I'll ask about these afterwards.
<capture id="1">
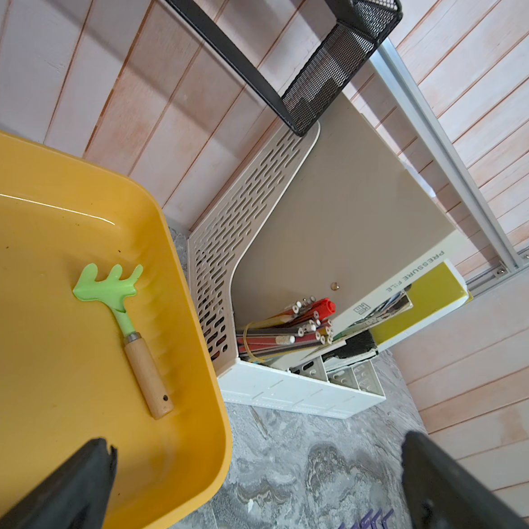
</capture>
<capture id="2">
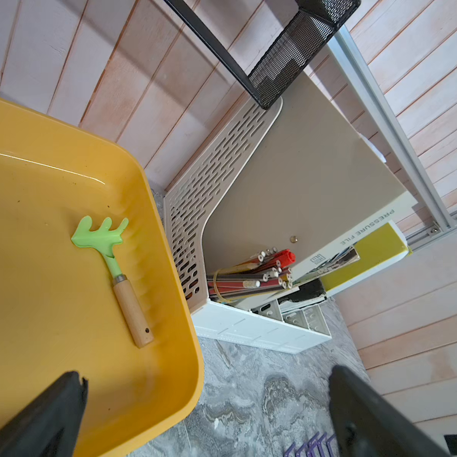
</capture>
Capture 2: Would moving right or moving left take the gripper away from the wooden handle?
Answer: right
